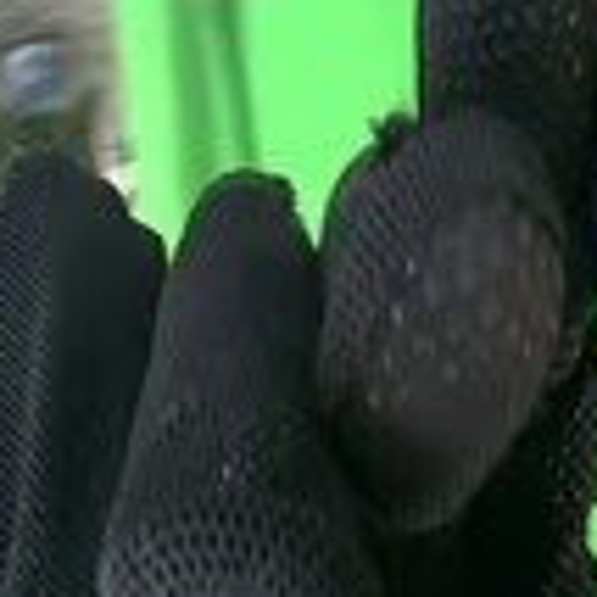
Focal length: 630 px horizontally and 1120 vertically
From the lens, the spot at <265, 97> is about 1.41 m away.
From the lens, the spot at <298, 13> is about 1.37 m away.
From the lens, the spot at <142, 58> is about 1.43 m away.
From the lens, the spot at <30, 86> is about 3.03 m away.
From the lens, the spot at <253, 125> is about 1.43 m away.
From the lens, the spot at <315, 8> is about 1.35 m away.
From where the picture was taken, the spot at <186, 103> is about 1.42 m away.
The distance of the spot at <315, 8> from the spot at <142, 58> is about 0.40 m.
